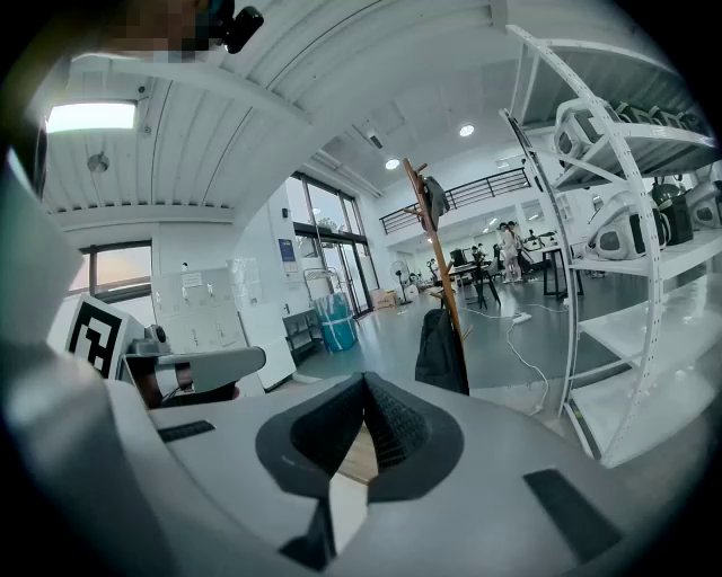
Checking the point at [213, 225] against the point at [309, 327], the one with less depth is the point at [213, 225].
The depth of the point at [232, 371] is 0.4 feet.
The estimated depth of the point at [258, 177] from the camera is 5.1 feet.
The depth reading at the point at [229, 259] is 5.9 feet.
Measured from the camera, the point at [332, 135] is 4.1 feet away.
